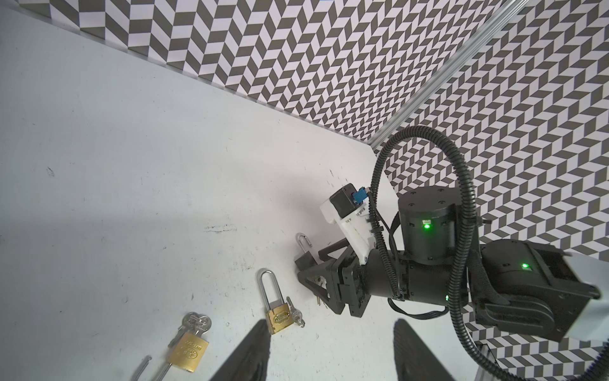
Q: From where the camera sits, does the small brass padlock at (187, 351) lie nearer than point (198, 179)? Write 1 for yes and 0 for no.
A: 1
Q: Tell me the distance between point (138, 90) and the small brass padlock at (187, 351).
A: Around 336 mm.
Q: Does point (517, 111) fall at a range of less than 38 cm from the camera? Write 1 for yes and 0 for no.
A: 0
